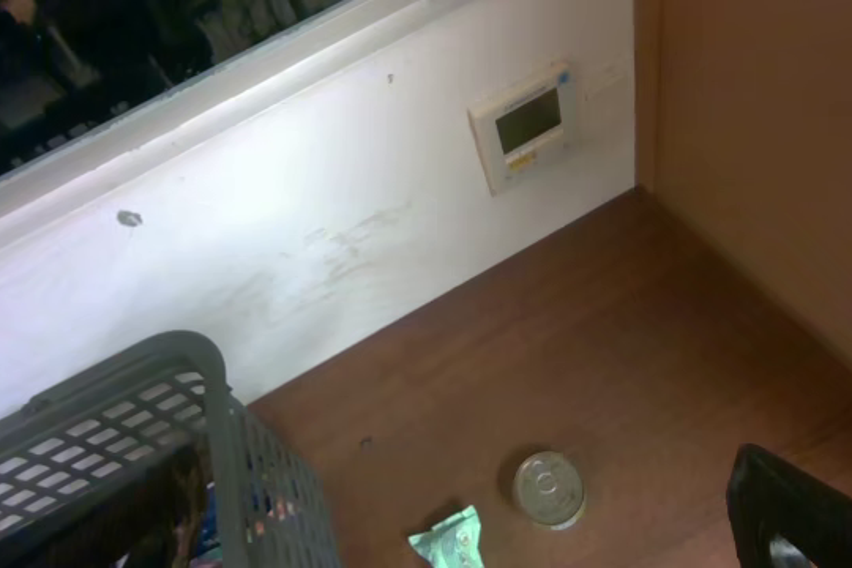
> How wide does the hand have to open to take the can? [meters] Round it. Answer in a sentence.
That'd be about 0.08 meters.
